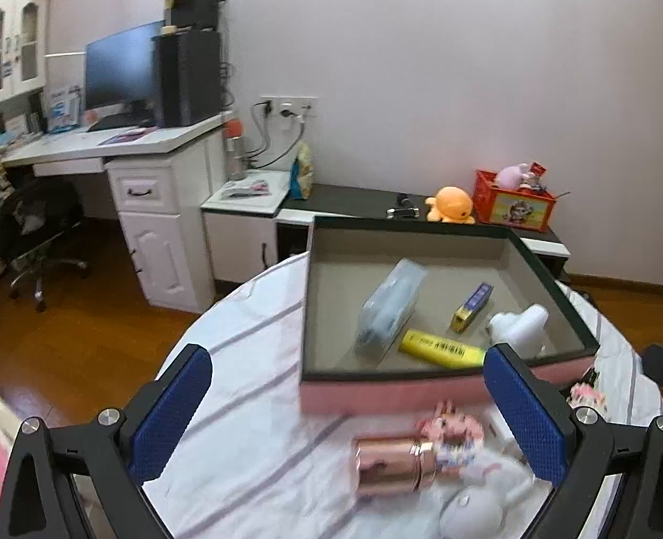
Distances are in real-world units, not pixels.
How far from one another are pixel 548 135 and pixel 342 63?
97.4 centimetres

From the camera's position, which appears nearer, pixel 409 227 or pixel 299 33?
pixel 409 227

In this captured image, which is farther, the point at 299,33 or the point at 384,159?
the point at 384,159

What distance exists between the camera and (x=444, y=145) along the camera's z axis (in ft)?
4.191

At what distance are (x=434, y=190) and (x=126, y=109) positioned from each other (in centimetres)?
156.1

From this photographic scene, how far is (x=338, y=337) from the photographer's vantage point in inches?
12.52

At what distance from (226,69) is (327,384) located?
1434mm

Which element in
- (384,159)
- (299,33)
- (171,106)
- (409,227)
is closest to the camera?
(409,227)

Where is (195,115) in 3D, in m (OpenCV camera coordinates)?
(-0.517, -0.566, 1.051)

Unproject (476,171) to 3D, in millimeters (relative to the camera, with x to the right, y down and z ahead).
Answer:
(645, -431, 1306)

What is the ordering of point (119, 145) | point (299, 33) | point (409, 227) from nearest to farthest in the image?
point (409, 227) → point (119, 145) → point (299, 33)

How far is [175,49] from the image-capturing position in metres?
0.859

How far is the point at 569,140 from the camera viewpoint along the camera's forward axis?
1139mm

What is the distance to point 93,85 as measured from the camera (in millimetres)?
1102

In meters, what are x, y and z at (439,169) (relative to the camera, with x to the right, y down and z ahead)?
(0.475, -0.439, 1.339)

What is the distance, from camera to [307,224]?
3.811 ft

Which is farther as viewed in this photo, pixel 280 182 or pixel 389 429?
pixel 280 182

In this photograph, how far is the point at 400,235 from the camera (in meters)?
0.419

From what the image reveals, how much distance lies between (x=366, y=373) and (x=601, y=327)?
347 millimetres

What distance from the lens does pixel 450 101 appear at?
1.165m

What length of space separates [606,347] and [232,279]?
52.20 inches

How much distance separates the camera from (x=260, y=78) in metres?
1.209

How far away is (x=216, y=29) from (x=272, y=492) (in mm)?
1471
